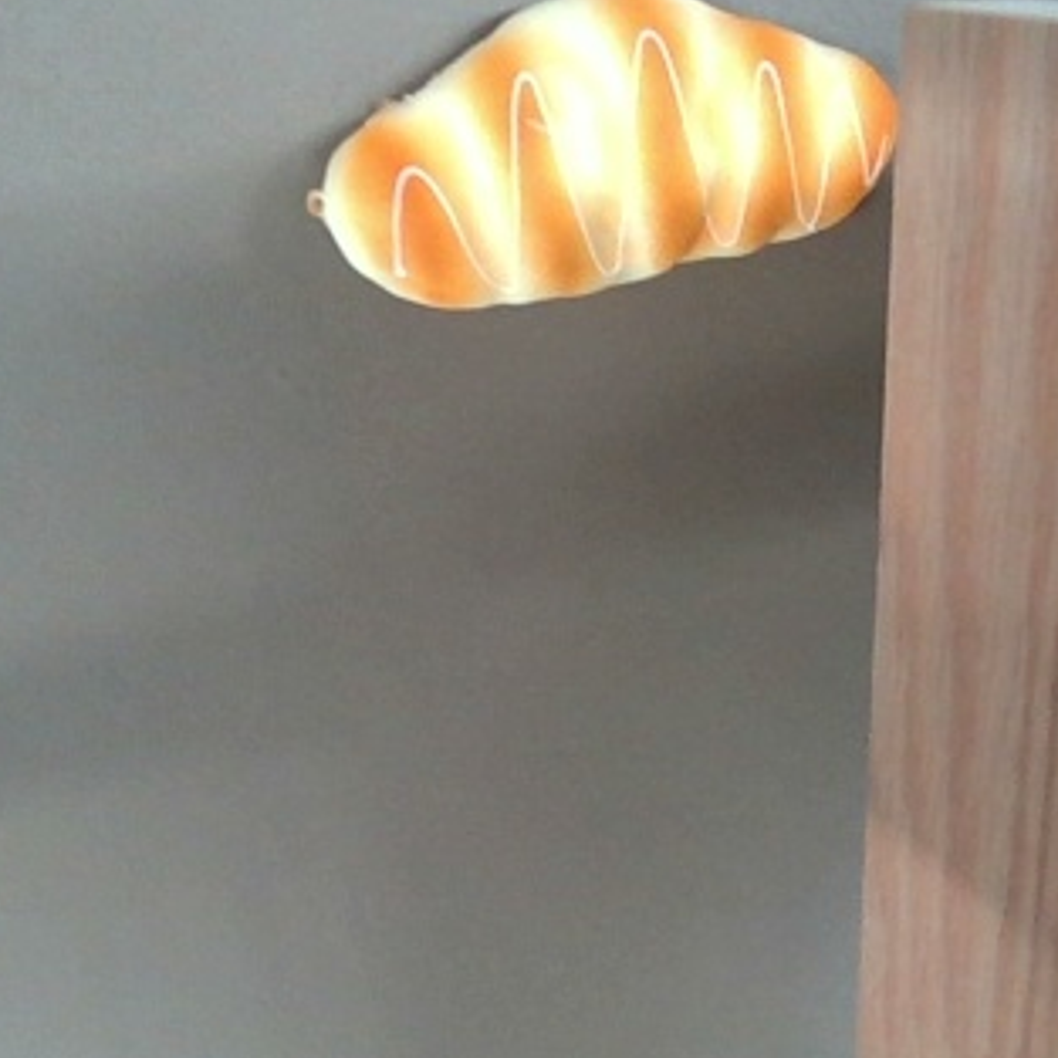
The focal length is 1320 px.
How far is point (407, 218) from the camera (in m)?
0.276
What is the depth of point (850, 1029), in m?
0.489
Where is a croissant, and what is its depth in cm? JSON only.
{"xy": [610, 143], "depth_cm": 27.6}
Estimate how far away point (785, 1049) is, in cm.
48.2
